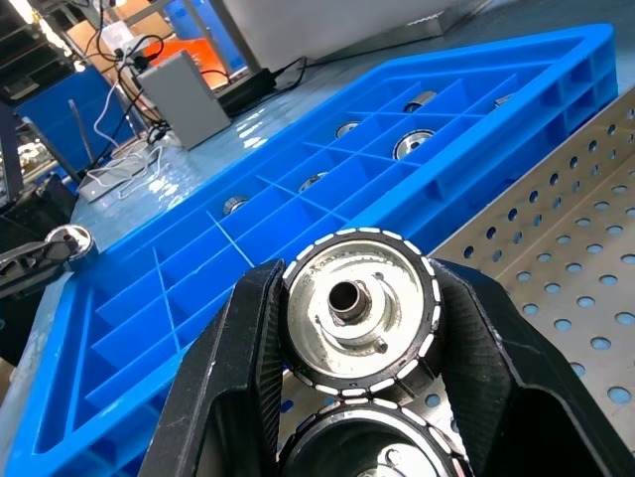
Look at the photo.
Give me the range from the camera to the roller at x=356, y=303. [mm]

Approximately 75 mm.

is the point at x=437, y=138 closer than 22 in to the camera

yes

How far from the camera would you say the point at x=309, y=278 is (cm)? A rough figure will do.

Maybe 9 cm.

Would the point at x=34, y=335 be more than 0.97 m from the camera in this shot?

no

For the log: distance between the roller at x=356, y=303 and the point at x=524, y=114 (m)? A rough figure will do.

I get 0.17 m.

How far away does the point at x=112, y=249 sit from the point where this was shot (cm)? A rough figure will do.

It's 33 cm away.

